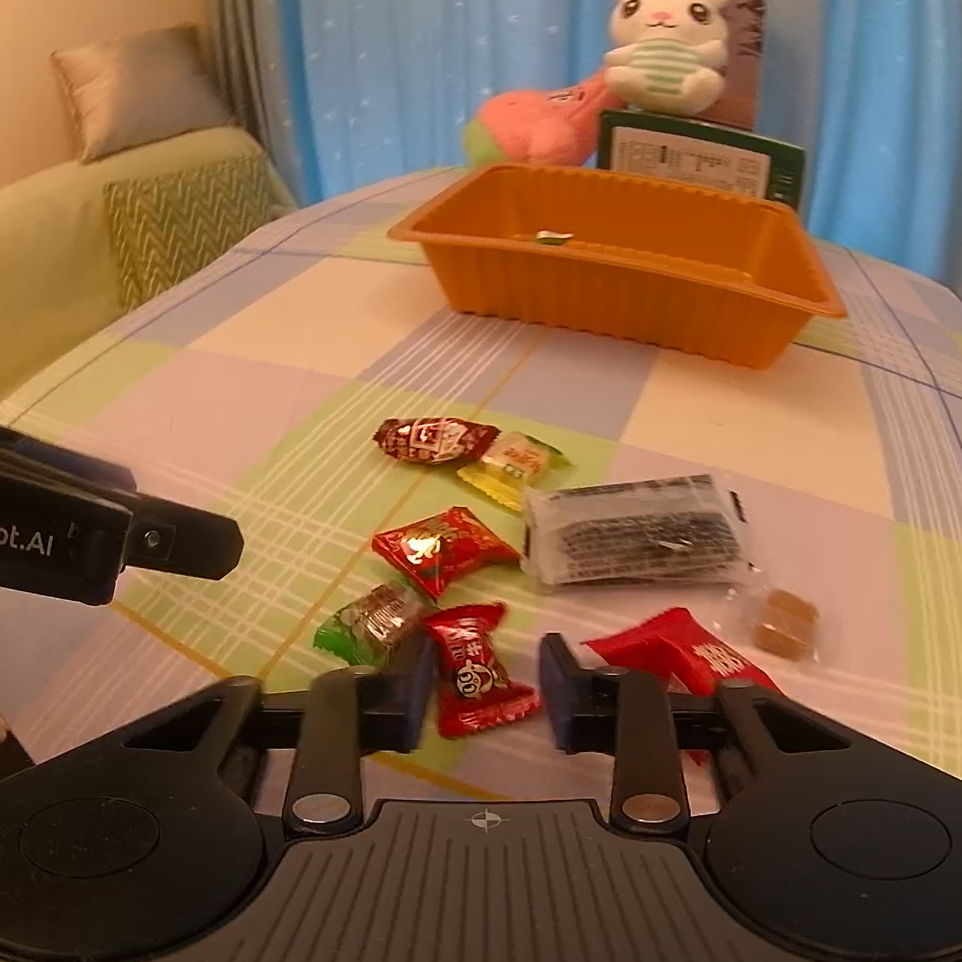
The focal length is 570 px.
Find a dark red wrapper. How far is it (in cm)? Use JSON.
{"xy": [417, 441], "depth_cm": 23.7}
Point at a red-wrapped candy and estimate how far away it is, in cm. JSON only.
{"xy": [480, 699], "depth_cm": 15.8}
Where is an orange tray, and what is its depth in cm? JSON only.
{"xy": [660, 240], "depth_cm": 42.2}
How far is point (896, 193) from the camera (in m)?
0.561
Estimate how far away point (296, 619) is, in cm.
18.8
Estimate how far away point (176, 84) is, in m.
0.968
